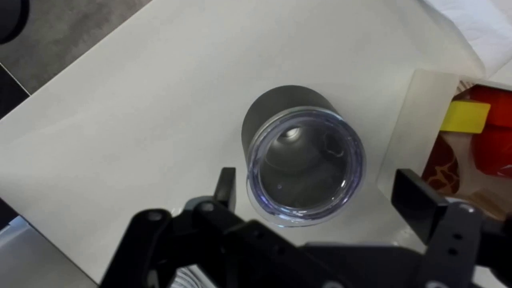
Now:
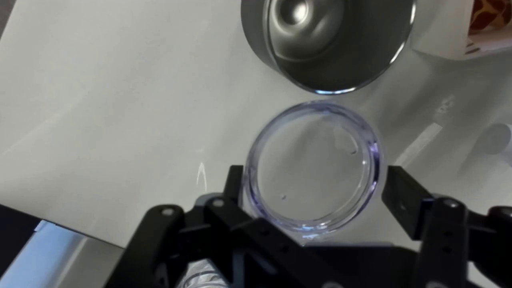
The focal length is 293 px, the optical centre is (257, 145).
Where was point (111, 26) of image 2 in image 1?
[148, 89]
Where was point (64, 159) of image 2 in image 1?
[62, 172]
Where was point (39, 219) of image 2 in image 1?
[16, 214]
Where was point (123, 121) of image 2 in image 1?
[125, 159]
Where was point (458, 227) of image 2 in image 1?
on the gripper
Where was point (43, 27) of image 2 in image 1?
[96, 73]
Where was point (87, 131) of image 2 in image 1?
[92, 157]
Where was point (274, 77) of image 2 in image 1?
hidden
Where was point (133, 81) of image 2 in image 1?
[147, 133]
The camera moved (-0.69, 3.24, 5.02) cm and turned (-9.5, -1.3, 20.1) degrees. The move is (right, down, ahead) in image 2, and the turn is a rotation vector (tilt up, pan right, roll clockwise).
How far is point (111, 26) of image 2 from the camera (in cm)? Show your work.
In image 1: (148, 89)
Lens distortion: small
Without the rotation = (148, 89) rotated by (9.5, 1.3, -20.1) degrees = (130, 80)
Parallax in y = 80 − 26 = 54 px
Pixels from centre = 80 − 145 = -65 px
Depth = (focal length × move down − pixels from centre × move ahead) ÷ parallax = (293 × 3.24 − (-65) × 5.02) ÷ 54 = (949.32 − (-326.3)) ÷ 54 = 1275.62 ÷ 54 = 23.6 cm
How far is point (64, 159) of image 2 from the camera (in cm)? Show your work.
In image 1: (62, 172)
Lens distortion: small
Without the rotation = (62, 172) rotated by (9.5, 1.3, -20.1) degrees = (87, 186)
Parallax in y = 186 − 159 = 27 px
Pixels from centre = 186 − 145 = 41 px
Depth = (focal length × move down − pixels from centre × move ahead) ÷ parallax = (293 × 3.24 − 41 × 5.02) ÷ 27 = (949.32 − 205.82) ÷ 27 = 743.5 ÷ 27 = 27.5 cm
